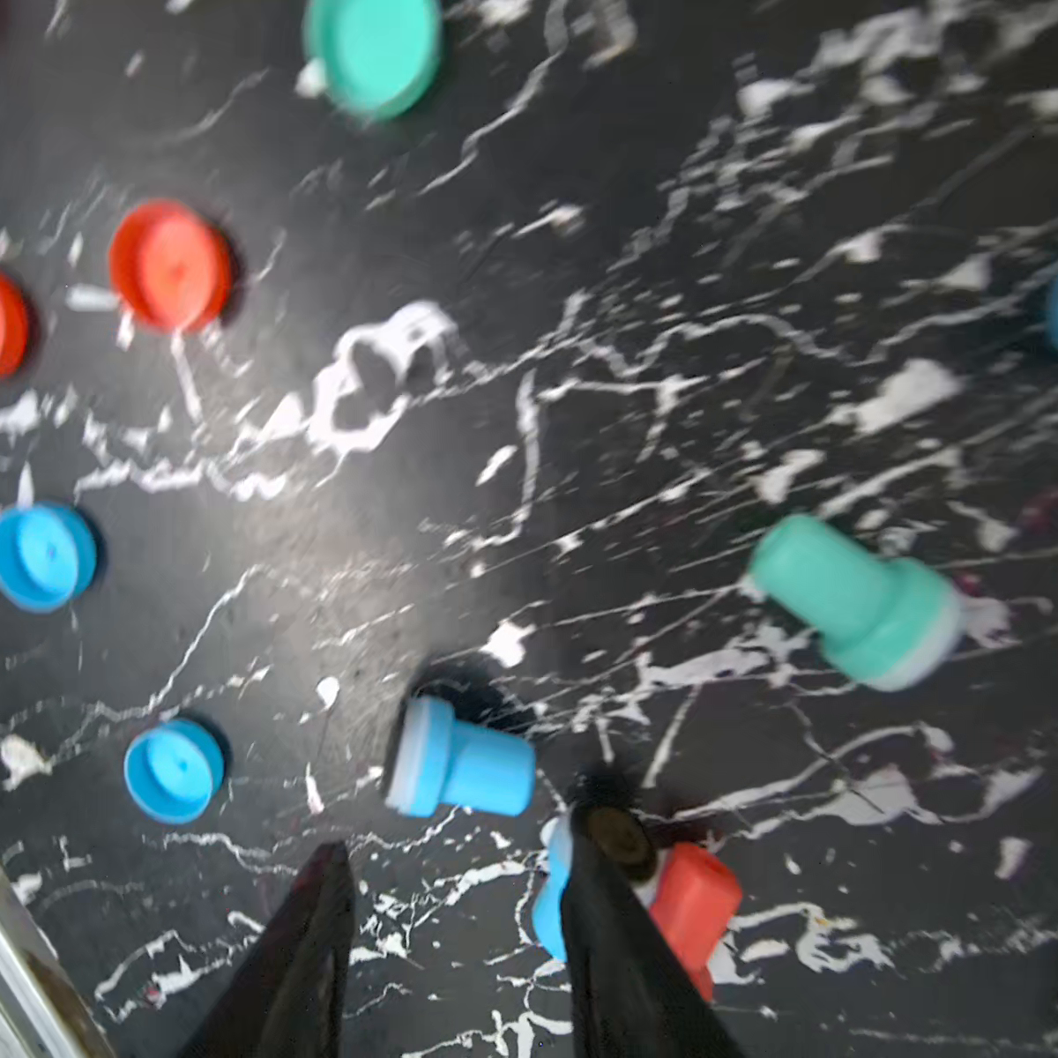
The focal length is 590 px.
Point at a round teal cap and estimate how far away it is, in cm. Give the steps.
Pixel: (372, 41)
Edge pixels: (319, 59), (440, 59)
Span in pixels = 440 - 319 = 121 px
Physical span ≈ 2.6 cm
Depth = focal length · physical span / span in pixels = 590 · 2.6 / 121 = 12.7 cm
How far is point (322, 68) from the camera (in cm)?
12.4
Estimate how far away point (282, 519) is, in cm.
15.3
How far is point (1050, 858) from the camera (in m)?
0.145
